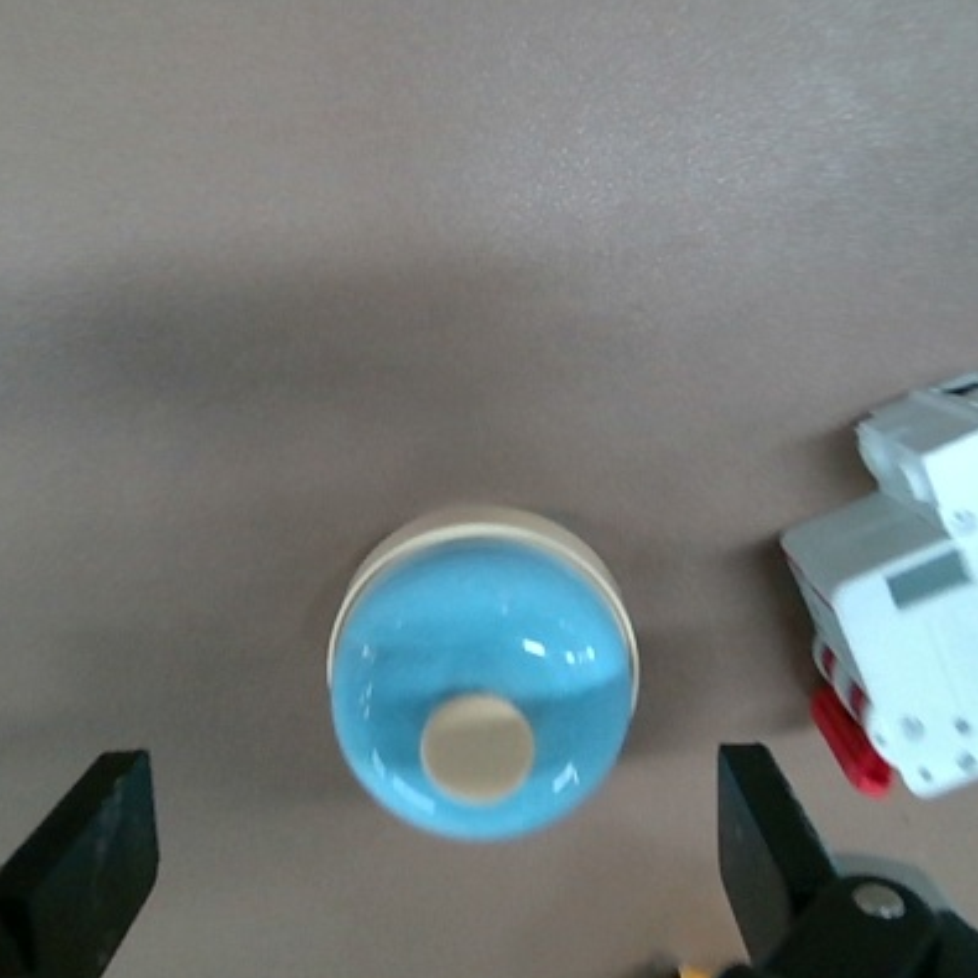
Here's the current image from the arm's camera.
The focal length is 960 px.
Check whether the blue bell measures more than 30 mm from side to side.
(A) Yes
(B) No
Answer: A
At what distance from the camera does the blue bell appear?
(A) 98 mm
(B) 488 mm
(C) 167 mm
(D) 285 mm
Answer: C
